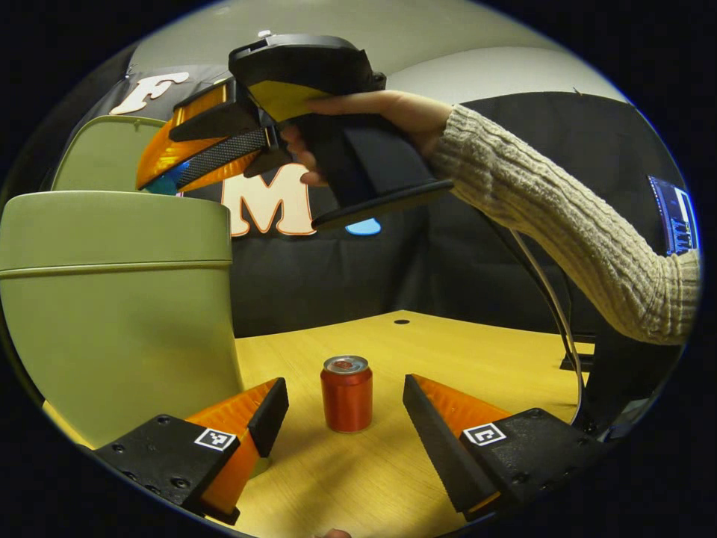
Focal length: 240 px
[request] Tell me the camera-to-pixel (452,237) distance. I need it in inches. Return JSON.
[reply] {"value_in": 39.5}
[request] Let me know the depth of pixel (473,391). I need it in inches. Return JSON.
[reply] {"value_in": 11.7}
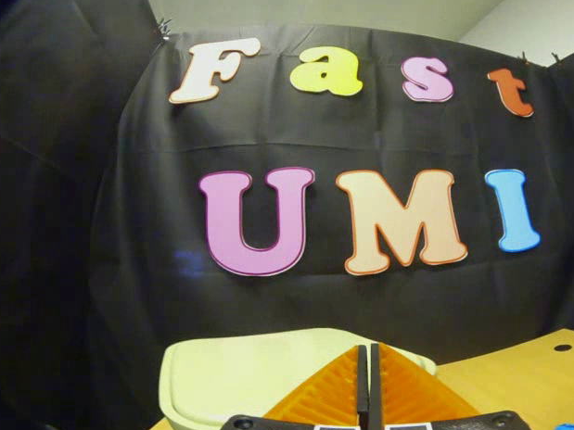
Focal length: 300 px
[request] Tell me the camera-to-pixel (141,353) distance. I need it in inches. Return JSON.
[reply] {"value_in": 27.1}
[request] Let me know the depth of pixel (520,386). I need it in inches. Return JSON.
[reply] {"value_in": 15.1}
